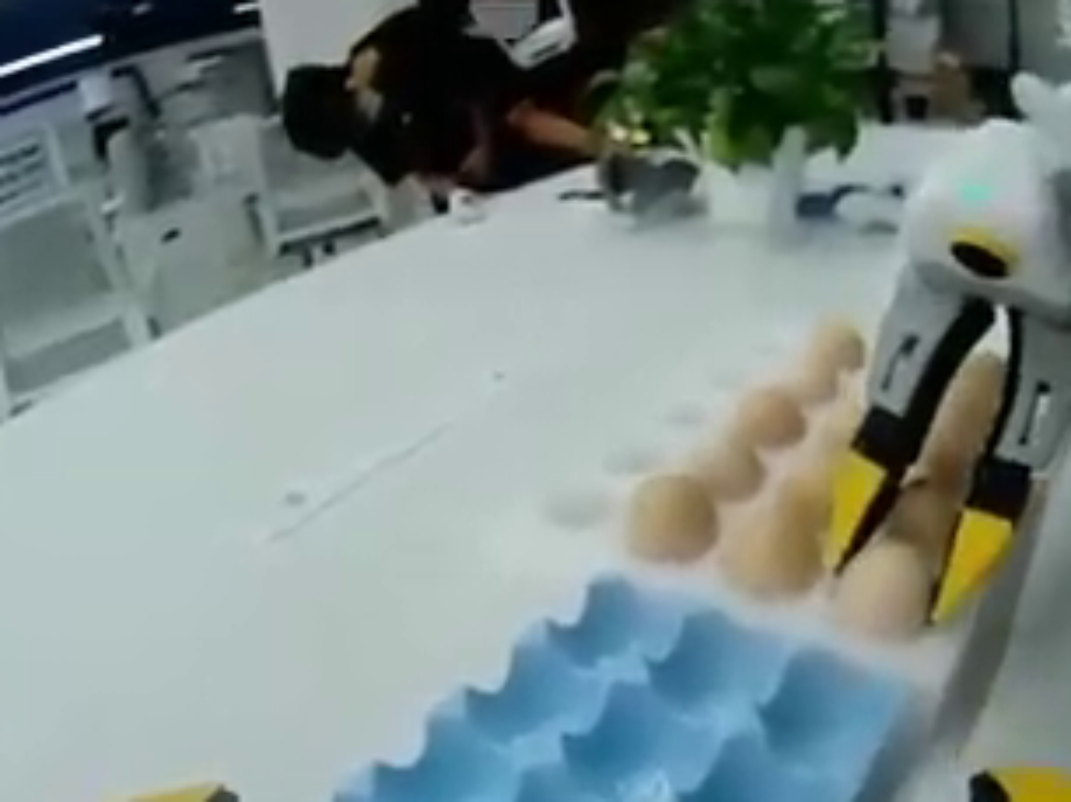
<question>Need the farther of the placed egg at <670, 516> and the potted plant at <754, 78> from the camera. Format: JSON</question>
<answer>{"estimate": "potted plant"}</answer>
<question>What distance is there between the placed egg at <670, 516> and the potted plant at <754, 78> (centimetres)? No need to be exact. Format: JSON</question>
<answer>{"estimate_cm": 64}</answer>
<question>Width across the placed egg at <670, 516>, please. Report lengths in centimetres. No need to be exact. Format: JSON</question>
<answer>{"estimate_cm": 4}</answer>
